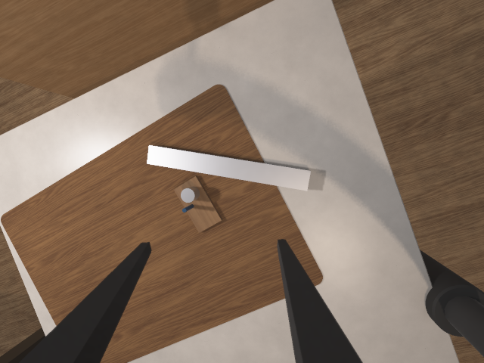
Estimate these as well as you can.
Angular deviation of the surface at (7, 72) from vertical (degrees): 0 degrees
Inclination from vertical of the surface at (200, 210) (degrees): 90 degrees
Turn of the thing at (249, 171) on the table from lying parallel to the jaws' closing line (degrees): 11 degrees
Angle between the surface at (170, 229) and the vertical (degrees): 90 degrees
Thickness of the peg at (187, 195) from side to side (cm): 2.6 centimetres
